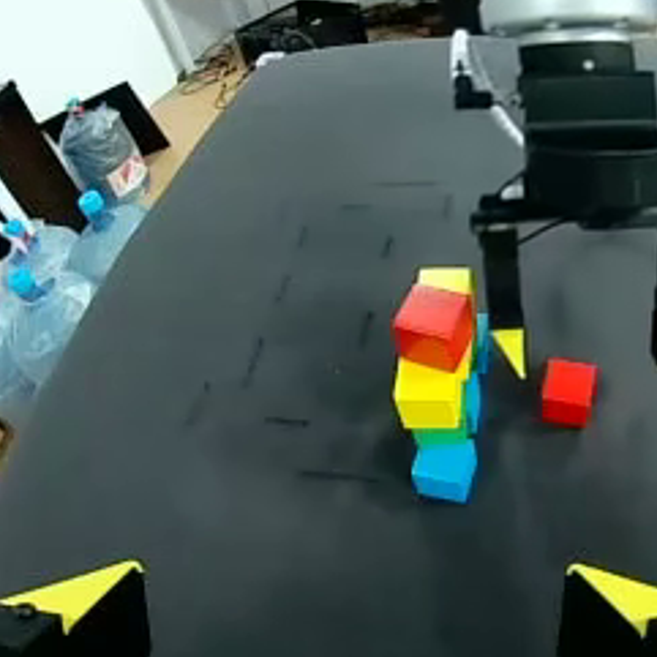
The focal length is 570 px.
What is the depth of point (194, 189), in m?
0.628
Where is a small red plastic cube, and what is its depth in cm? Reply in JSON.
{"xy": [571, 380], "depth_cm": 33.6}
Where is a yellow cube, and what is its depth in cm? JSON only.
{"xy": [429, 393], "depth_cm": 28.5}
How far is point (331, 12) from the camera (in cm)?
250.4
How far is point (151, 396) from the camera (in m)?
0.449
